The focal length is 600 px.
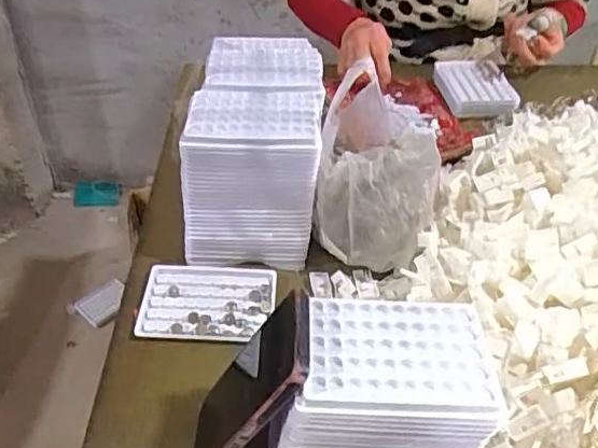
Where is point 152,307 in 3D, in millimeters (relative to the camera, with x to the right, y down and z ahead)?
(-142, 81, 577)

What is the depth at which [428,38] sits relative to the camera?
111.5 cm

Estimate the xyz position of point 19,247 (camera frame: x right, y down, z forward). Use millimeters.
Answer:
(-760, 63, 1603)

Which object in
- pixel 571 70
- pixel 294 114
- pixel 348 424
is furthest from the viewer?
pixel 571 70

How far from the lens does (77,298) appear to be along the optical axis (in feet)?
5.01

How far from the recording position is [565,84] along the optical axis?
105.4 cm

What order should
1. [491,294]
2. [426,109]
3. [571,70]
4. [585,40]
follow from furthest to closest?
[585,40] → [571,70] → [426,109] → [491,294]

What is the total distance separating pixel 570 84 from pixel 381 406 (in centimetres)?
87.7

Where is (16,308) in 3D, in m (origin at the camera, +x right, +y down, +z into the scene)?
(-0.700, 0.210, 1.459)

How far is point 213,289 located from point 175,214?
18.0cm

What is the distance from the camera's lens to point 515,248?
0.52 m

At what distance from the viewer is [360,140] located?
0.71 m

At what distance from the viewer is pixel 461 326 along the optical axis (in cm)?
41.7

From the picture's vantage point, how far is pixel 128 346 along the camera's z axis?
1.797 ft

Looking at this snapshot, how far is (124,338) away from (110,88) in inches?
46.05

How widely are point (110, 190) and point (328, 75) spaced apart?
95.3 cm

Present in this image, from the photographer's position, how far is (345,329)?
1.349 ft

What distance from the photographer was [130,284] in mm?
615

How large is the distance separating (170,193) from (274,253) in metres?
0.19

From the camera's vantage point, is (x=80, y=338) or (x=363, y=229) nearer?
(x=363, y=229)

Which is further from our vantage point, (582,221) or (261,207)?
(261,207)

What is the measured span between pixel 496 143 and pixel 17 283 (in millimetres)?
1294

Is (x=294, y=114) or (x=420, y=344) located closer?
(x=420, y=344)
